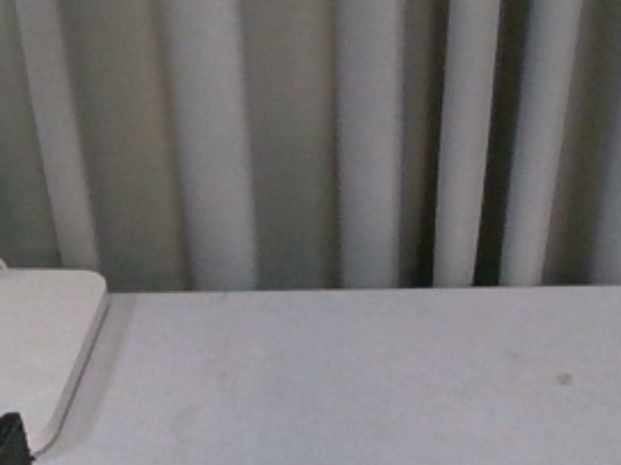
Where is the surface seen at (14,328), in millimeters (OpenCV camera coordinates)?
(-174, 57, 537)

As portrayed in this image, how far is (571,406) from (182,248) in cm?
29.7

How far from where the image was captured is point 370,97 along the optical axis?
22.65 inches

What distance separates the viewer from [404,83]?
58.3 centimetres

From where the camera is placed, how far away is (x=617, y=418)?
0.497m

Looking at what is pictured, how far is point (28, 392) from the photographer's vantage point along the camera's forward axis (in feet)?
1.591

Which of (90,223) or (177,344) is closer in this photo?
(177,344)

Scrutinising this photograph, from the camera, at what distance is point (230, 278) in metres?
0.647

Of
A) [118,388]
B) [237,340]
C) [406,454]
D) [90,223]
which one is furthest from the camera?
[90,223]

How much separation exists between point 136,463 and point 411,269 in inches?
10.58

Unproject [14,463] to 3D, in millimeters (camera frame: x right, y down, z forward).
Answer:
(-31, 24, 95)

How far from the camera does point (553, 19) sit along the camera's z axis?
0.539 metres

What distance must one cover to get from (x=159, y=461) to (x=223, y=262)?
0.198 m

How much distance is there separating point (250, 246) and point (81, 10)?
19.1 cm

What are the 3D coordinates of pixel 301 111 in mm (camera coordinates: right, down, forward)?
(-6, -80, 602)

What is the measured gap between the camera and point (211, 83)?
0.569 metres

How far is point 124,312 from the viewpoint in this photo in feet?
1.949

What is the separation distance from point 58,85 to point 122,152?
0.234 ft

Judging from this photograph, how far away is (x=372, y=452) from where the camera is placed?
47.5 cm

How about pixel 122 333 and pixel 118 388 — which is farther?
pixel 122 333

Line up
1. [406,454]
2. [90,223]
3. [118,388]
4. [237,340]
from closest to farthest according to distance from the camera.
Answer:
1. [406,454]
2. [118,388]
3. [237,340]
4. [90,223]

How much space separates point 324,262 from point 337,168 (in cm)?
7.9

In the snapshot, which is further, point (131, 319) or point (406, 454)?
point (131, 319)
